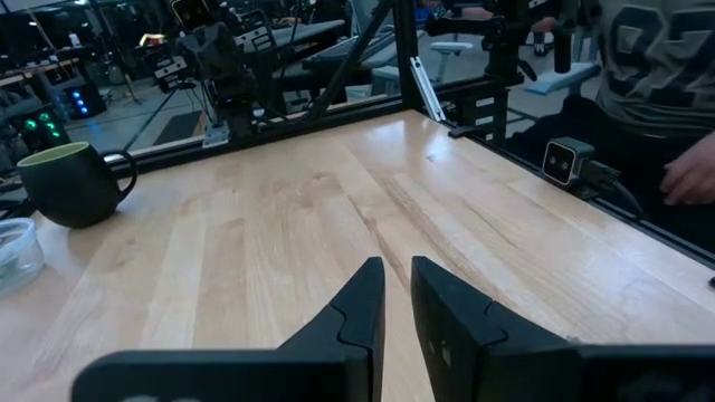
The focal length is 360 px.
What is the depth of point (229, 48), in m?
0.518
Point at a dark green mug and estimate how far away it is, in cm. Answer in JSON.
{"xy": [67, 183], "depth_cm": 47.5}
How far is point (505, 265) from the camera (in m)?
0.331
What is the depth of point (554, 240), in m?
0.348
